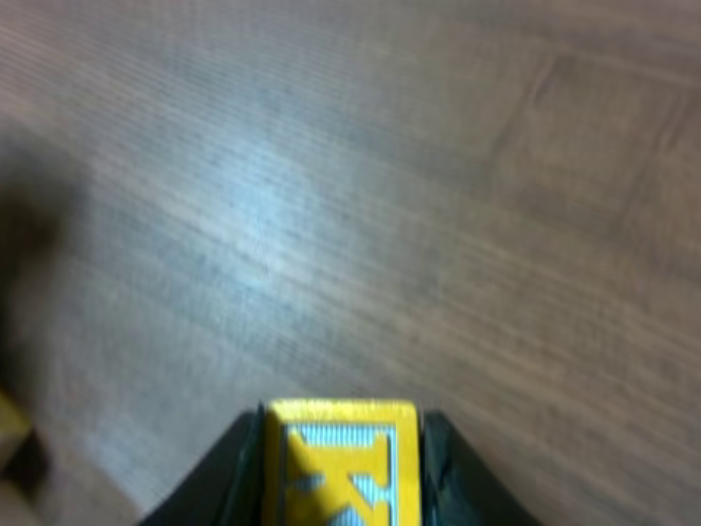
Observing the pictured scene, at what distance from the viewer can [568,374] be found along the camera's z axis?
111 mm

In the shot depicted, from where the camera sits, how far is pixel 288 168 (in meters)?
0.14

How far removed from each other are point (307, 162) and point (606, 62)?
9.0cm

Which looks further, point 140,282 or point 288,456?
point 140,282

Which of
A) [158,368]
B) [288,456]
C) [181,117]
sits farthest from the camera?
[181,117]

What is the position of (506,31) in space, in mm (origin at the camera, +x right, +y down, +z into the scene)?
(47, -70, 142)

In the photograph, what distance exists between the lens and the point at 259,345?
0.13 metres

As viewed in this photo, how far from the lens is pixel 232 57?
0.16 metres

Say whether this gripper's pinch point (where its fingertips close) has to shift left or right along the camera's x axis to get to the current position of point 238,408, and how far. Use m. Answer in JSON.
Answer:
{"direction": "left", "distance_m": 0.028}

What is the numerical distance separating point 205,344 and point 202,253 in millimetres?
27

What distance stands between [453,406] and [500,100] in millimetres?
86

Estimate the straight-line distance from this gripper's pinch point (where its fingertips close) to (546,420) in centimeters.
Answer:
4.9

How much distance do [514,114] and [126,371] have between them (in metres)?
0.13

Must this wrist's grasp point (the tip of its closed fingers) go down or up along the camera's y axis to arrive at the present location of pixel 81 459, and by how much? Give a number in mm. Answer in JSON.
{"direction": "down", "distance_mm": 19}

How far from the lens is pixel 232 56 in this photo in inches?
6.25

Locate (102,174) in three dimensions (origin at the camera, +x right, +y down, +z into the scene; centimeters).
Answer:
(-8.1, -2.9, 15.4)

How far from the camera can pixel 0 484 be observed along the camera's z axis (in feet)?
0.41

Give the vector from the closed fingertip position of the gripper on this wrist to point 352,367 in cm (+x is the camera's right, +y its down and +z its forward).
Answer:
(0.2, -0.8, 2.6)

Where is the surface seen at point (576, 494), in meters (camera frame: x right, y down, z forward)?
(0.050, 0.051, 0.104)

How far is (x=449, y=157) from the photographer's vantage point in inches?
5.25

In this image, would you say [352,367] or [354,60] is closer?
[352,367]

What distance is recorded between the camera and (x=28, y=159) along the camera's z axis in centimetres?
16.2

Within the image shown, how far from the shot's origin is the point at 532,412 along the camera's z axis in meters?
0.11

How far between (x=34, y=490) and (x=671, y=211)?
0.18m

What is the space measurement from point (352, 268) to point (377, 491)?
6.0cm

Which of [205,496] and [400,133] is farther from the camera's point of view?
[400,133]

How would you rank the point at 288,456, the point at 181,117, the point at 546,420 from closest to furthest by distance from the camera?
the point at 288,456 < the point at 546,420 < the point at 181,117
